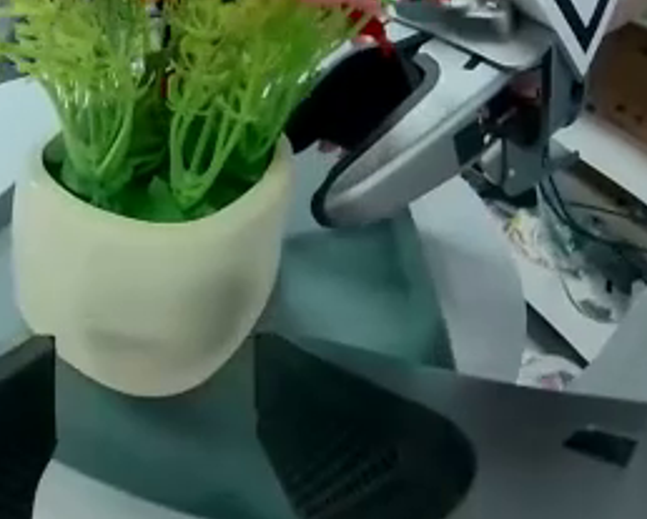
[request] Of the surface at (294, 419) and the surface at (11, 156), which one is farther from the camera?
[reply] The surface at (11, 156)
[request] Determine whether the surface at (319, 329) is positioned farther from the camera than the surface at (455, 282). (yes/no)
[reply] No
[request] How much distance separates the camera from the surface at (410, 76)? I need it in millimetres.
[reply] About 175 millimetres
